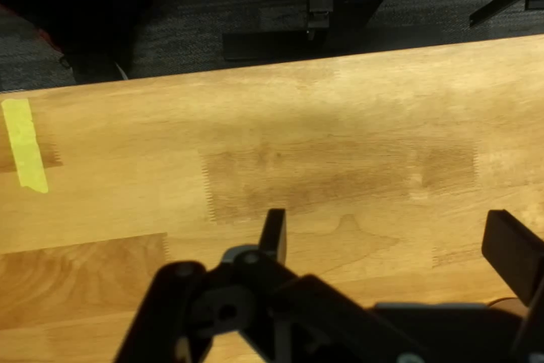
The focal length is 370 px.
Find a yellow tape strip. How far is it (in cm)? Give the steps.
Pixel: (24, 146)
Edge pixels: (14, 98), (34, 190)
Span in the image = √((34 − 14)² + (190 − 98)²) = 94 px
Real span ≈ 8.8 cm
Distance from the camera = focal length × real span / span in the image = 370 × 8.8 / 94 = 34.6 cm
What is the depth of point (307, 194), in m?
0.368
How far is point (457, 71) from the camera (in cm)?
36.1
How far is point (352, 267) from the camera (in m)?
0.380
